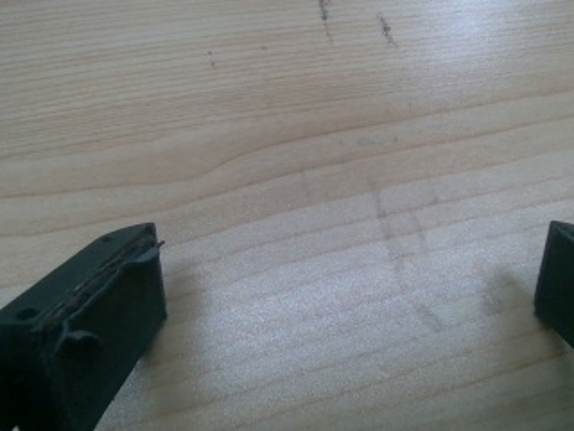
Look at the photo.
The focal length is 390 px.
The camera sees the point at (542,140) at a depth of 0.120 metres.
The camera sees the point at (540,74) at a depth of 0.131 metres.
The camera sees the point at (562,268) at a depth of 0.076 metres.
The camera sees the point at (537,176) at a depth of 0.114 metres.
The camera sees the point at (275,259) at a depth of 0.108 metres.
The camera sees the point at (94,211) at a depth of 0.116 metres.
